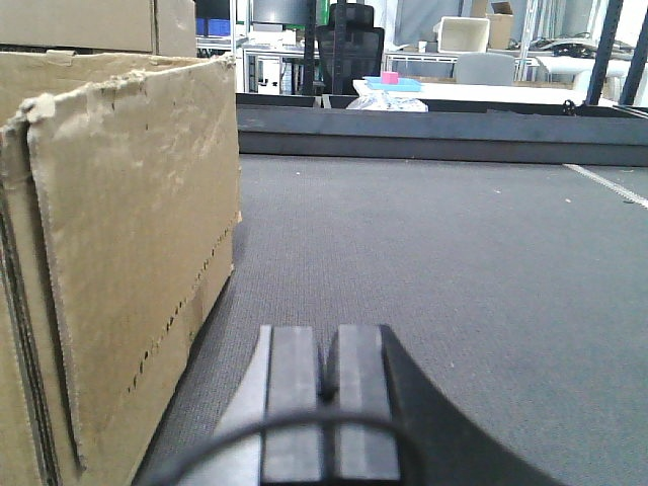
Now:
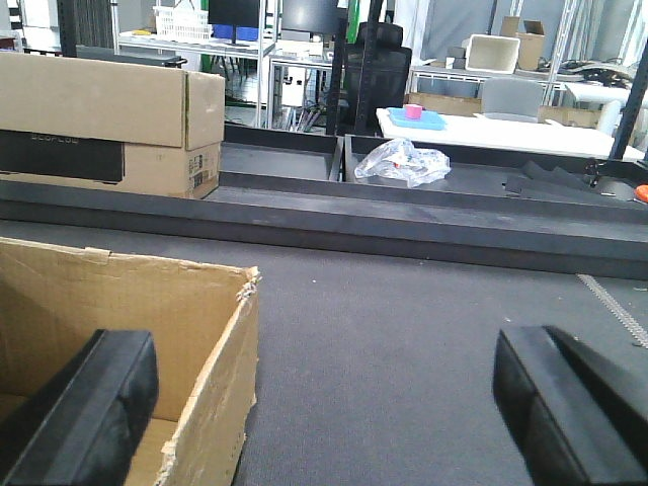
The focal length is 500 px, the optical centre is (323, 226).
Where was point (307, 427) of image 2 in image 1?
[297, 260]
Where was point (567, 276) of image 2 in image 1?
[554, 166]
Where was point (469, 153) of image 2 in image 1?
[446, 104]
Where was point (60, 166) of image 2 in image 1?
hidden
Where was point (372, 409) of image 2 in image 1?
[364, 247]
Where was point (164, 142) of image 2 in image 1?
[133, 46]
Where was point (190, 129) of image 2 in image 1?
[160, 32]
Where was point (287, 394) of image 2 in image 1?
[274, 240]
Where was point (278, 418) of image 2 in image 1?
[267, 255]
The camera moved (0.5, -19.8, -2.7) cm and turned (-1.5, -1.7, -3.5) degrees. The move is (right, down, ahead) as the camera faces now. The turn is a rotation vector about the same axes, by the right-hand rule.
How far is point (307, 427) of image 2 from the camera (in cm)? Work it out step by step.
Match in image 1: (297, 260)
Lens distortion: small
Corrected for the turn = (297, 260) rotated by (1.5, 1.7, 3.5) degrees = (310, 246)
Shift in y = 246 - 427 = -181 px
Pixels from centre = 246 - 226 = 20 px
Depth = (focal length × move down - pixels from centre × move ahead) / shift = (500 × (-19.8) - 20 × (-2.7)) / (-181) = (-9900 - (-54)) / (-181) = -9846 / (-181) = 54.4 cm
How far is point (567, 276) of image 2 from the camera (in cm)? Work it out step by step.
Match in image 1: (554, 166)
Lens distortion: small
Corrected for the turn = (554, 166) rotated by (1.5, 1.7, 3.5) degrees = (577, 167)
Shift in y = 167 - 276 = -109 px
Pixels from centre = 167 - 226 = -59 px
Depth = (focal length × move down - pixels from centre × move ahead) / shift = (500 × (-19.8) - (-59) × (-2.7)) / (-109) = (-9900 - 159.3) / (-109) = -10059.3 / (-109) = 92.3 cm
